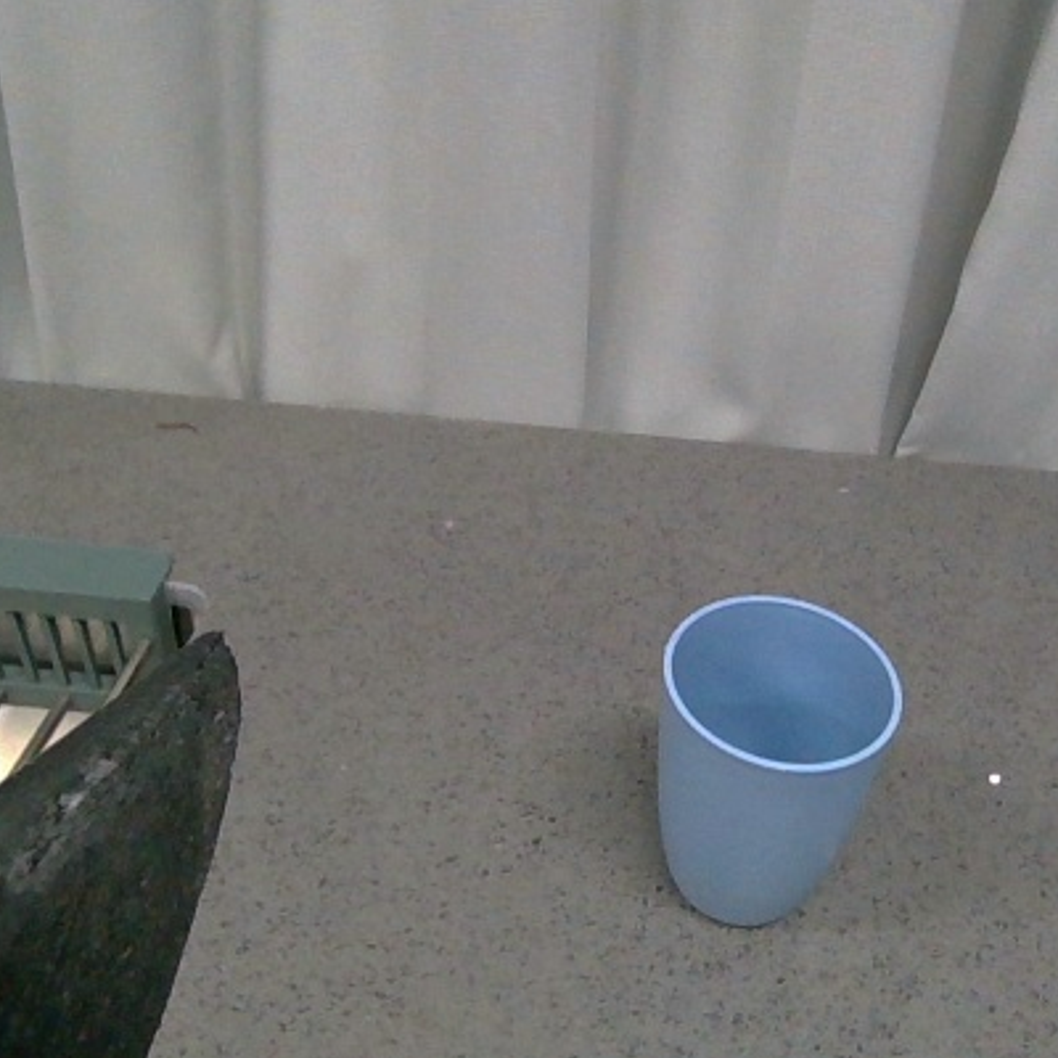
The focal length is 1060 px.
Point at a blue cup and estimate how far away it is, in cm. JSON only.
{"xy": [781, 699], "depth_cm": 39.5}
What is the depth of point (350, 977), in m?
0.36
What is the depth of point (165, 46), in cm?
56.7
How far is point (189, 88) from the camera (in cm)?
58.3
